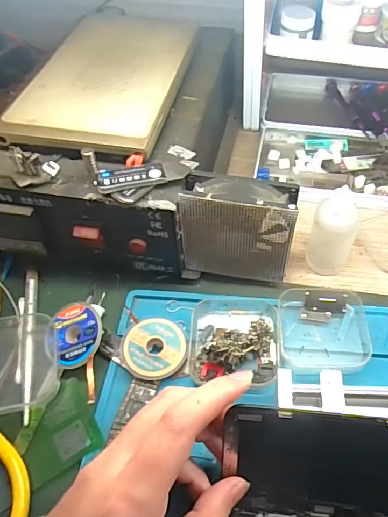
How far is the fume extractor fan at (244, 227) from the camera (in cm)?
31.9
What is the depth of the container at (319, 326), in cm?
31.0
